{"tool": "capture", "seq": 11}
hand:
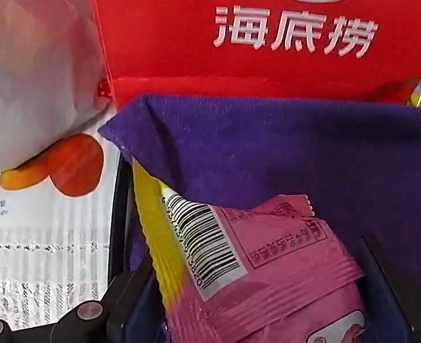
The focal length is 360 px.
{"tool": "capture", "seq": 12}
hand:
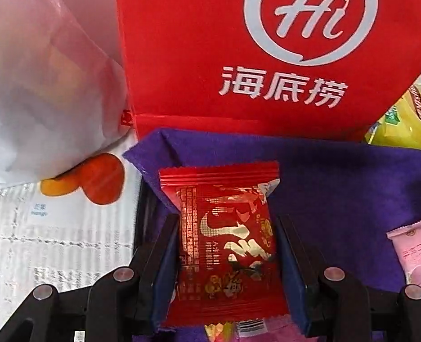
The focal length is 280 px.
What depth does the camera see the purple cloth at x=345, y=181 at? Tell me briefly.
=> Depth: 0.247 metres.
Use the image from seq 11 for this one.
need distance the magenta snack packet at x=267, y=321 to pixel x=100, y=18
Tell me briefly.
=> roughly 0.164 metres
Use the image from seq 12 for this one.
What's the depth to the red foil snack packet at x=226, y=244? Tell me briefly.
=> Estimated at 0.100 metres.
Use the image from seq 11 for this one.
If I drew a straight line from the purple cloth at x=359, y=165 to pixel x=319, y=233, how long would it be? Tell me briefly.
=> Around 0.154 metres.
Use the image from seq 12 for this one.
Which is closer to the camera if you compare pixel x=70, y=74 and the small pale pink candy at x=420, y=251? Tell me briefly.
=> Closer: pixel x=70, y=74
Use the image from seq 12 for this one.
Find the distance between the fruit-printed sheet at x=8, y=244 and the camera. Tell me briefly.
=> 0.185 metres, roughly.
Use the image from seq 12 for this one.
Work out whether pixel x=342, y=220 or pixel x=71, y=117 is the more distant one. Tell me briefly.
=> Looks like pixel x=342, y=220.
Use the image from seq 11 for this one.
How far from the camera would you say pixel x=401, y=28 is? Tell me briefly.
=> Approximately 0.176 metres.
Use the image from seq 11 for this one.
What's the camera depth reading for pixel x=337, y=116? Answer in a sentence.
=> Its depth is about 0.231 metres.
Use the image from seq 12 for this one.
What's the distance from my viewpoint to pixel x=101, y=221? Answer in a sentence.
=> I'd say 0.211 metres.
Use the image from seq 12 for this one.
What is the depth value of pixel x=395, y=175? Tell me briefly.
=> About 0.250 metres.
